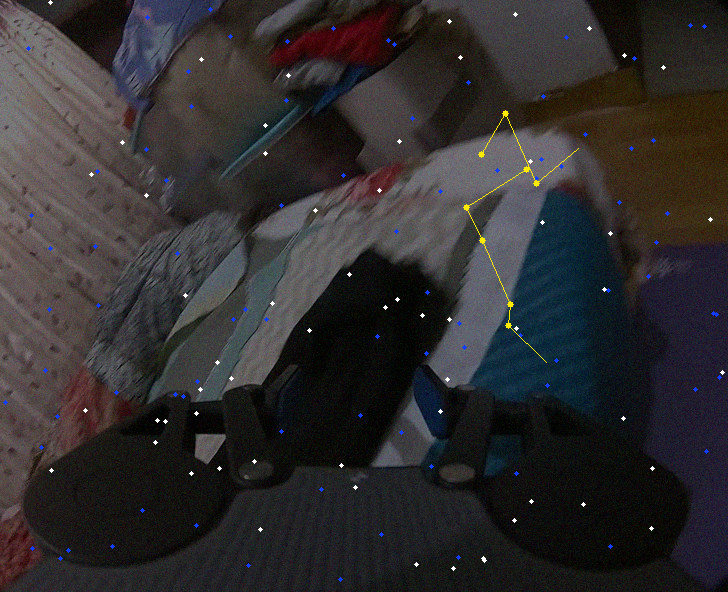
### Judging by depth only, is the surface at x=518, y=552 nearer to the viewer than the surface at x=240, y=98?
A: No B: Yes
B

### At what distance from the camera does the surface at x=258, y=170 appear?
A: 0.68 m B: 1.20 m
A

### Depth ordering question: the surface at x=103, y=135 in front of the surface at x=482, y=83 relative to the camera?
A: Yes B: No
B

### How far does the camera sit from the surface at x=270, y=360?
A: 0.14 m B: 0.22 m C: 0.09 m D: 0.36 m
D

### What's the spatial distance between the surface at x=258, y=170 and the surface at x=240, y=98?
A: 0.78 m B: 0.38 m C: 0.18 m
C

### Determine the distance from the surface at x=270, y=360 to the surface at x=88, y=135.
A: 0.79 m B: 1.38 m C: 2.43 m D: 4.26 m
B

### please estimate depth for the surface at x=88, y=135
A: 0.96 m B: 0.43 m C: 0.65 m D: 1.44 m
A

